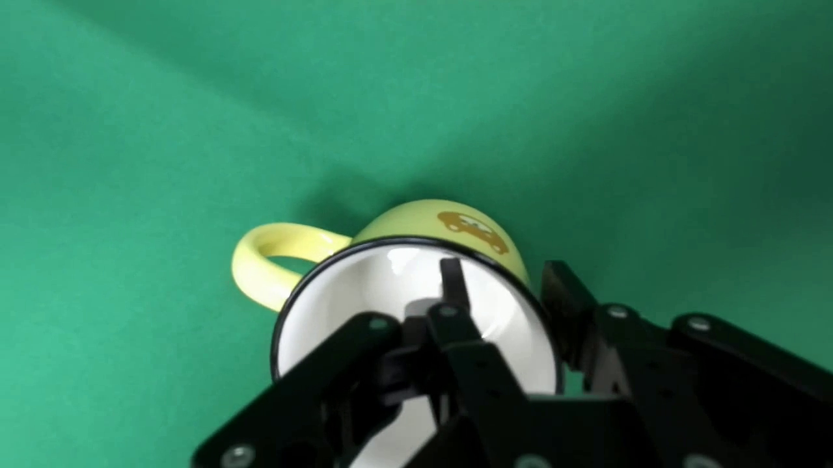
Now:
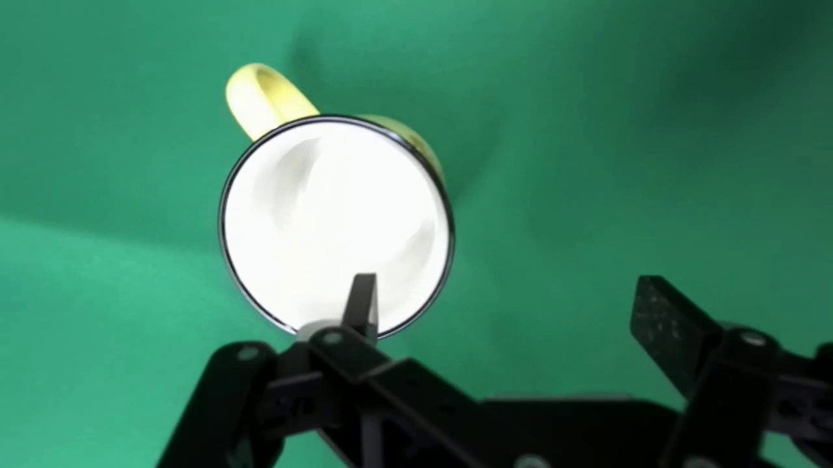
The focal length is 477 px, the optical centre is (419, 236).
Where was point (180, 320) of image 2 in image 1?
[163, 177]
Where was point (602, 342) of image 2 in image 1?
hidden
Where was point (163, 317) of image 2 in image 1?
[143, 166]
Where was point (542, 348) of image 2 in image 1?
hidden
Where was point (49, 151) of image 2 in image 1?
out of view
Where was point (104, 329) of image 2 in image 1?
[60, 158]
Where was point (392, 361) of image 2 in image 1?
on the gripper
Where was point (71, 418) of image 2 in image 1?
out of view
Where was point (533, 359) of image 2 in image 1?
hidden
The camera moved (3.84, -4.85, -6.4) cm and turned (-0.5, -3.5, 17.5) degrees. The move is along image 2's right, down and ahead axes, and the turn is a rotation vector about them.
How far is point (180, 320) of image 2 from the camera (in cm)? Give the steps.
Match in image 1: (163, 177)
Lens distortion: small
Without the rotation = (163, 177) rotated by (0.5, 3.5, -17.5) degrees = (193, 248)
Parallax in y = 248 - 320 = -72 px
Pixels from centre = 248 - 236 = 12 px
Depth = (focal length * move down - pixels from centre * move ahead) / parallax = (477 * (-4.85) - 12 * (-6.4)) / (-72) = (-2313.45 - (-76.8)) / (-72) = -2236.65 / (-72) = 31.1 cm
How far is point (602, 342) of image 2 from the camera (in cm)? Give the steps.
Match in image 1: hidden, so can't triangulate
Depth by eye ≈ 28.8 cm
